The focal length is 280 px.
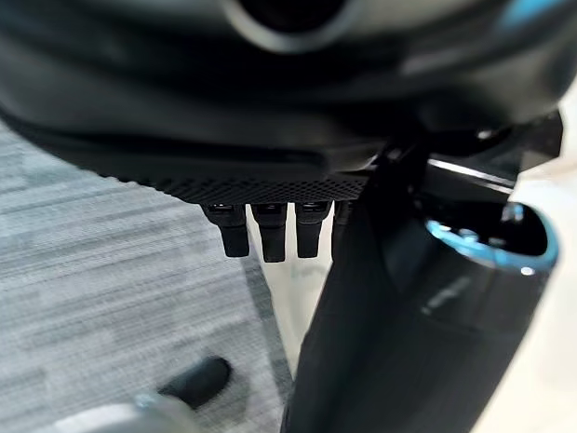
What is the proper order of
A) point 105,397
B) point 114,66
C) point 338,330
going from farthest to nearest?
1. point 105,397
2. point 338,330
3. point 114,66

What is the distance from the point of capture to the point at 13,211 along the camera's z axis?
26.76 inches

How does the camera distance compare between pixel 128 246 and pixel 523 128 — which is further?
pixel 128 246

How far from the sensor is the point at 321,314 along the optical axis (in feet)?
0.245

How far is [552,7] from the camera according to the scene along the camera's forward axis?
36 mm

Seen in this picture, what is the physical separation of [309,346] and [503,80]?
74 millimetres

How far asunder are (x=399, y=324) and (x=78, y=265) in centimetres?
76.3

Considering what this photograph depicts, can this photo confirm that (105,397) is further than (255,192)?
Yes

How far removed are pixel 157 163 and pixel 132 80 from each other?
1.9 cm

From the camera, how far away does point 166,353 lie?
1.901ft

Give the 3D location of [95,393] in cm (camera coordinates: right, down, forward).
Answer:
(-36.6, 33.7, 54.1)

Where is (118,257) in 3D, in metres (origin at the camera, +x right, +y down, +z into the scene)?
(-0.381, 0.093, 0.654)

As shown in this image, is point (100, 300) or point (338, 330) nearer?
point (338, 330)

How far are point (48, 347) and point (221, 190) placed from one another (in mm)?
714

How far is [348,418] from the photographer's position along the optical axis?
66 millimetres

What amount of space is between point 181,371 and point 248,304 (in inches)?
7.07

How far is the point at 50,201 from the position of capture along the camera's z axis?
697 millimetres

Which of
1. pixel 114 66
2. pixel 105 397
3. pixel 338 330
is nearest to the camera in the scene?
pixel 114 66

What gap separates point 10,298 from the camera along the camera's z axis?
59.9cm

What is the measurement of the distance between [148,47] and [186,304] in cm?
65.2

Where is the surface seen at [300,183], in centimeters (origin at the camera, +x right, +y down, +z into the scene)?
(0.3, -0.9, 8.1)

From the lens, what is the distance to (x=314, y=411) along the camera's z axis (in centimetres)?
7.4

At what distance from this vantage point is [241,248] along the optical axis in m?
0.162
